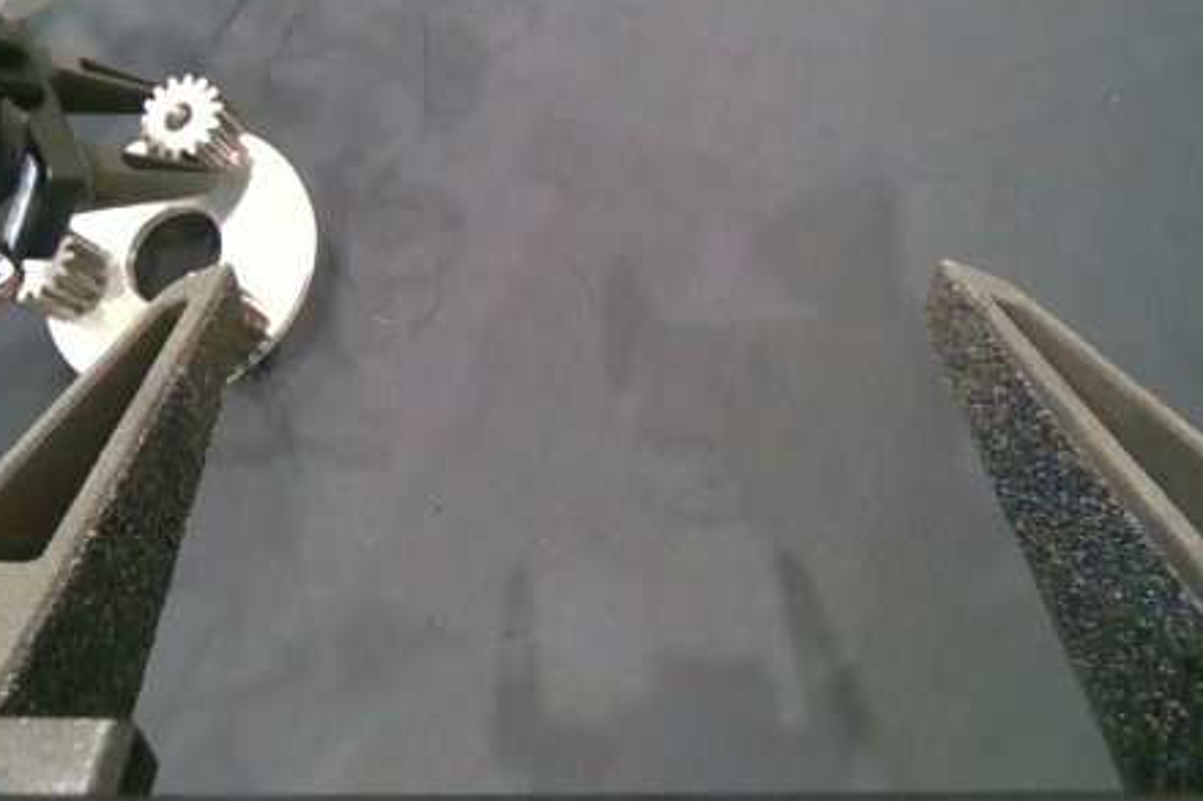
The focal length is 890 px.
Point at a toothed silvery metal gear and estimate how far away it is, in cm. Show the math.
Position in the image: (195, 135)
Opposite edges: (143, 124), (239, 124)
Size in the image = 239 - 143 = 96 px
Real size: about 4.1 cm
Depth = focal length * real size / size in the image = 890 * 4.1 / 96 = 38.0 cm
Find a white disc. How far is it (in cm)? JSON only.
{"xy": [255, 206], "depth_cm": 42.4}
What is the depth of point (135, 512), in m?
0.09
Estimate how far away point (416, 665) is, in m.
0.35
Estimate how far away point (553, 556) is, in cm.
35.6
